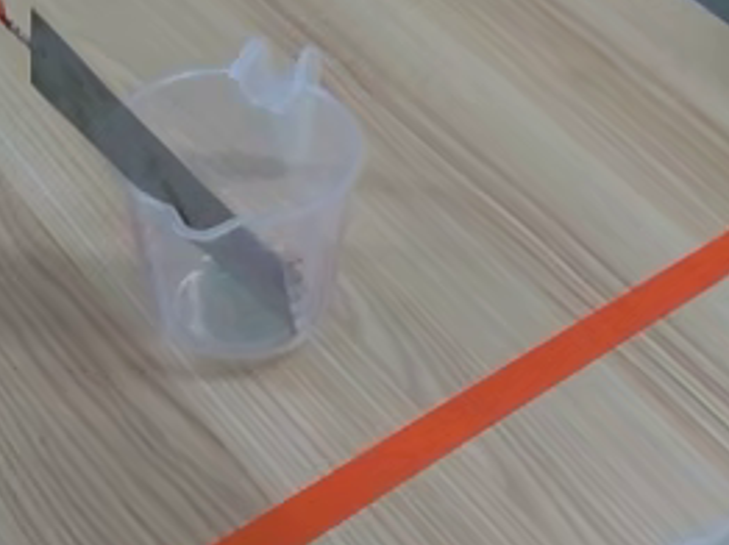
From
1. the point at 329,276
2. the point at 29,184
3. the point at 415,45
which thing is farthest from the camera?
the point at 415,45

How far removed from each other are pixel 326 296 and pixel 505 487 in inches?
4.13

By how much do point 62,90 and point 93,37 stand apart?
0.698 ft

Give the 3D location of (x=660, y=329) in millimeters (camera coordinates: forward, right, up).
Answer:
(478, 132, -25)

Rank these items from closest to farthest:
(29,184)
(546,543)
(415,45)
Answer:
(546,543) < (29,184) < (415,45)

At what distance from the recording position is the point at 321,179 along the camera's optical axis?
468 millimetres

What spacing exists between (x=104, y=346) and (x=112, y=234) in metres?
0.062

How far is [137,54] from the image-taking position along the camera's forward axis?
58.0 cm

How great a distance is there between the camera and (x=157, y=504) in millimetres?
407

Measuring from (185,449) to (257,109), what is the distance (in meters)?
0.140

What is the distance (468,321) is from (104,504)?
0.170 m

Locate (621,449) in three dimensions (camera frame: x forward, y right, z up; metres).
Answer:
(0.434, 0.105, -0.072)

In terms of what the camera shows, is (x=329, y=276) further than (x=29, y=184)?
No

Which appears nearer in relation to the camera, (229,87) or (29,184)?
(229,87)

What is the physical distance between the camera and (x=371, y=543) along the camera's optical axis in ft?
1.310

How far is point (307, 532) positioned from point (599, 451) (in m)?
0.123

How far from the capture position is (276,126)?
0.464 metres

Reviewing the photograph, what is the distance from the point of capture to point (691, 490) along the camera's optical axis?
42.2 centimetres

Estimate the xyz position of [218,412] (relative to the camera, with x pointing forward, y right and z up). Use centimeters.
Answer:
(43.6, -5.7, -5.6)

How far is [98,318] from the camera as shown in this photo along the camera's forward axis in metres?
0.465

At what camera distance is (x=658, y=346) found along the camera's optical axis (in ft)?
1.547

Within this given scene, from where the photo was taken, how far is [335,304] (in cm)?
47.8

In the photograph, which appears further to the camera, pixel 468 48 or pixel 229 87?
pixel 468 48
